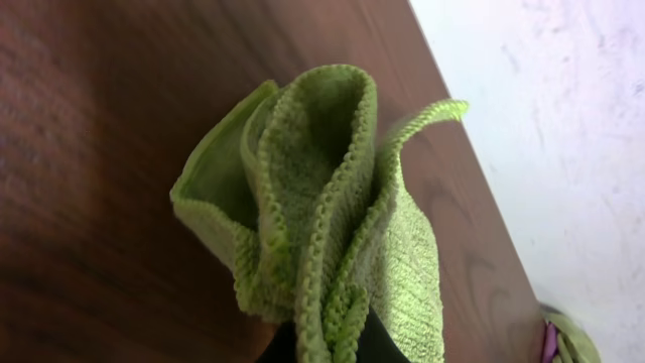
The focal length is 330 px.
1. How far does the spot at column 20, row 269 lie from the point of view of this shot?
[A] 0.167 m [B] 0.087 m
B
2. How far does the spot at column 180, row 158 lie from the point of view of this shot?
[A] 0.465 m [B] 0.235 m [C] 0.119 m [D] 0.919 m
C
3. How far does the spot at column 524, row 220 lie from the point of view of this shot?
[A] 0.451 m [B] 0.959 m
A
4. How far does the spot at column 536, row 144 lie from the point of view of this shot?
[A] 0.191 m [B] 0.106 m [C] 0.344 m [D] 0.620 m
C
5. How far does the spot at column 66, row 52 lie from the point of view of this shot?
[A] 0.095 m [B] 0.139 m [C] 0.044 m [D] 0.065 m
A
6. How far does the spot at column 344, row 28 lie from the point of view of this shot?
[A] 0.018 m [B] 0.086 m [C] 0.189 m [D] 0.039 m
C
